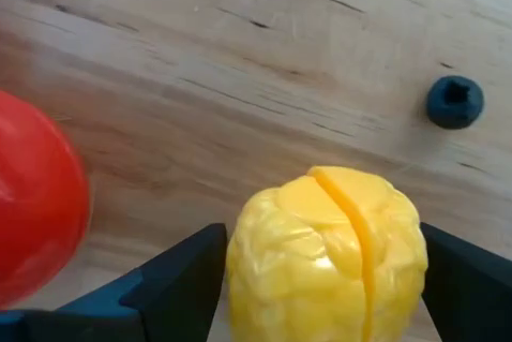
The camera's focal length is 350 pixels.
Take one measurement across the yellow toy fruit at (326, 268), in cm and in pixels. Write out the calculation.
True span ≈ 4.9 cm
Edge pixels: (226, 268), (426, 268)
Span in the image = 426 − 226 = 200 px
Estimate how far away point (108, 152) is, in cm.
10.0
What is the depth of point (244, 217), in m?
0.087
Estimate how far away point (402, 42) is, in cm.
10.2
